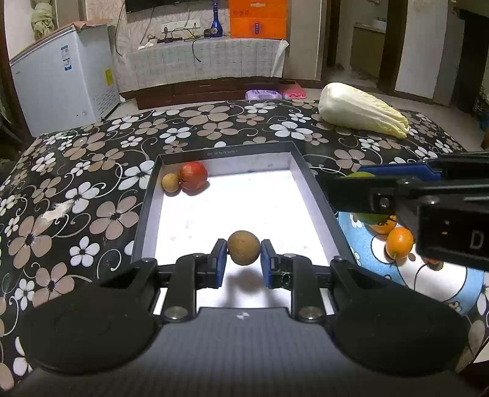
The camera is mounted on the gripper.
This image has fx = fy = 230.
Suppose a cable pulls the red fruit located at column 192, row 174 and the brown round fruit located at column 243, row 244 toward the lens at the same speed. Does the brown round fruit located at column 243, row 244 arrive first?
Yes
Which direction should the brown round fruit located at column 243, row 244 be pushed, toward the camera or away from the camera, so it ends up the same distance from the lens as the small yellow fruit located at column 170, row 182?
Away from the camera
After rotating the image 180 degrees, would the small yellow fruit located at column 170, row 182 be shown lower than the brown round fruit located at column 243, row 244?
Yes
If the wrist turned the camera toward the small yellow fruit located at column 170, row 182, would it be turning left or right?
Left
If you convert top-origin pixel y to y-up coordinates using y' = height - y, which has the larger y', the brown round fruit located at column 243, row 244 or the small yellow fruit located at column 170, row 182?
The small yellow fruit
